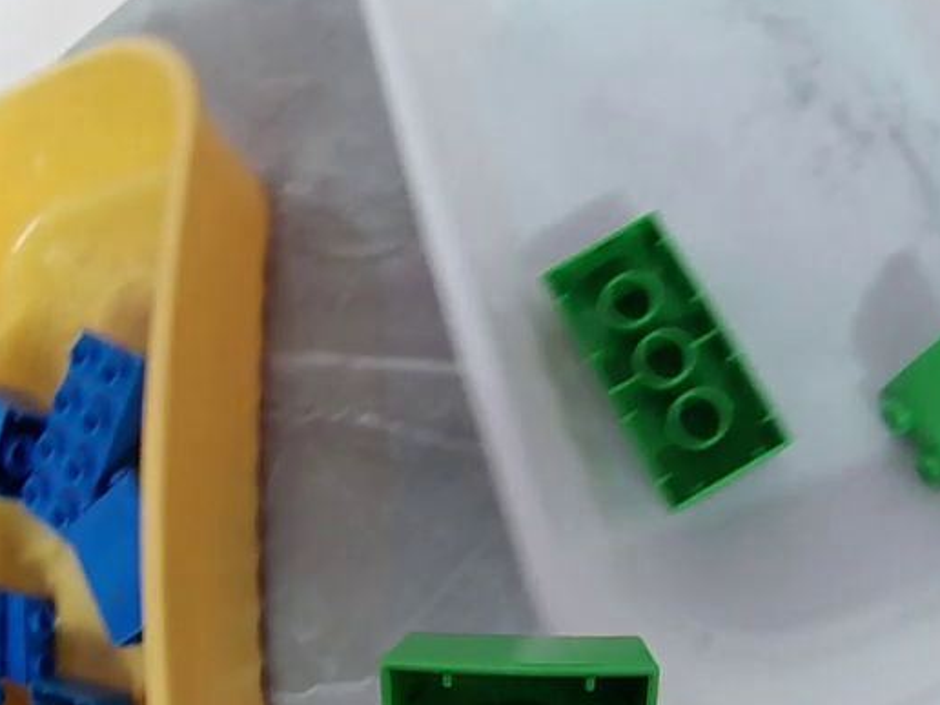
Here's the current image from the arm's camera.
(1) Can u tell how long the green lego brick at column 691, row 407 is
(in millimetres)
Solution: 64 mm
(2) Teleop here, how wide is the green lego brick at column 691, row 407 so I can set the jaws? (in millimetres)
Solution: 31 mm
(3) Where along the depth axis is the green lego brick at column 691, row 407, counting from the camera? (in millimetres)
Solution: 174 mm
